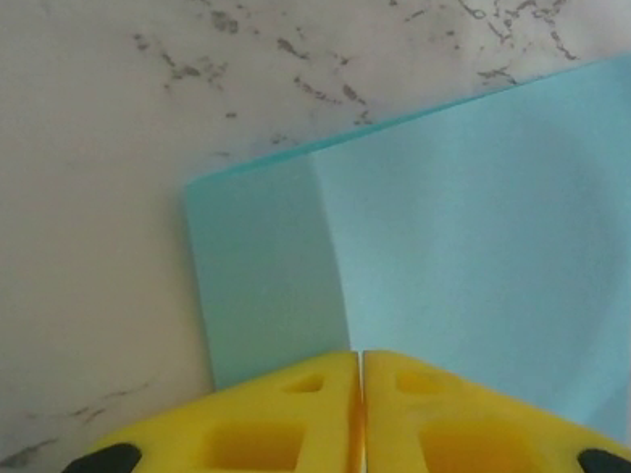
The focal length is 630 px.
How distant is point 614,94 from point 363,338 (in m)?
0.069

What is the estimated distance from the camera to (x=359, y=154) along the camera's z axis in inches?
3.30

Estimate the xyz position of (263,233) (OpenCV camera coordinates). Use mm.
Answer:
(-6, 0, 78)

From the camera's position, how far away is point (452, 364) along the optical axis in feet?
0.349

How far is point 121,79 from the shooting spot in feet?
0.211

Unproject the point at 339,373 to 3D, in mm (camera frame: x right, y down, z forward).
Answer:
(3, 17, 82)

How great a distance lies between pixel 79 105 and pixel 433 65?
1.91 inches

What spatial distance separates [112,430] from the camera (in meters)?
0.075

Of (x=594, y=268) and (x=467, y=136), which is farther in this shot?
(x=594, y=268)

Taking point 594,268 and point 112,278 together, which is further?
point 594,268

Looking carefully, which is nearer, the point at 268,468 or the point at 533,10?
the point at 268,468

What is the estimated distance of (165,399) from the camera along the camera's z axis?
0.078 metres

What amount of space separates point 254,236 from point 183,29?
26 mm

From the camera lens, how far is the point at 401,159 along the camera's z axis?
0.088 m

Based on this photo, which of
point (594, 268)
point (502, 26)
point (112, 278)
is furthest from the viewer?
point (594, 268)

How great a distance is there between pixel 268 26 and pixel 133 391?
4.5cm

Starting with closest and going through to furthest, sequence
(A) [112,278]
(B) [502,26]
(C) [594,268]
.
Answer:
(A) [112,278], (B) [502,26], (C) [594,268]

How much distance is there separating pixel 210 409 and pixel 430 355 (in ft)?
0.137

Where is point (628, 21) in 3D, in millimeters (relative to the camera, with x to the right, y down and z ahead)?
(59, -40, 113)

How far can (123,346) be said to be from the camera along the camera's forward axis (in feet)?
0.238

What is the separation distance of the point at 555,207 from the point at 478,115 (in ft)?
0.097

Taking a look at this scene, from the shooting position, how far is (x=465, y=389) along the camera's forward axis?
77mm

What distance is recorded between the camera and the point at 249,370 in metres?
0.083
